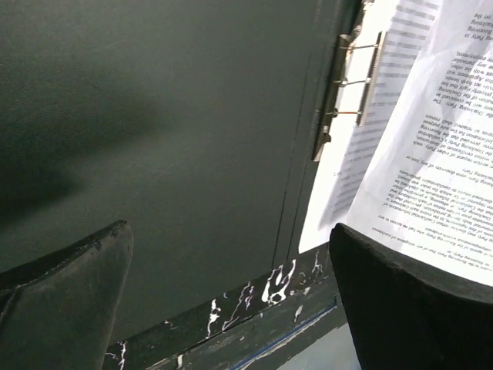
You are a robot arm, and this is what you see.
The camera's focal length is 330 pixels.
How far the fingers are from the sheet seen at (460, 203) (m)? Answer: The sheet seen at (460, 203) sits 0.215 m from the gripper's fingertips.
